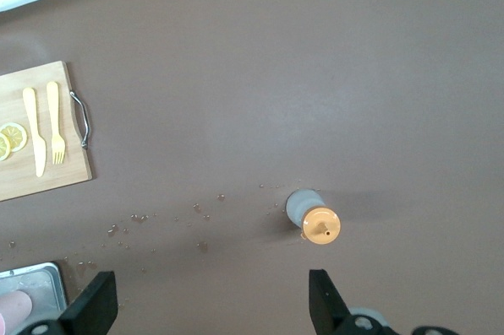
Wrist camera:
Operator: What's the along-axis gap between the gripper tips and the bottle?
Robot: 0.313 m
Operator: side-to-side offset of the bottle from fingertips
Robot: 0.120 m to the right
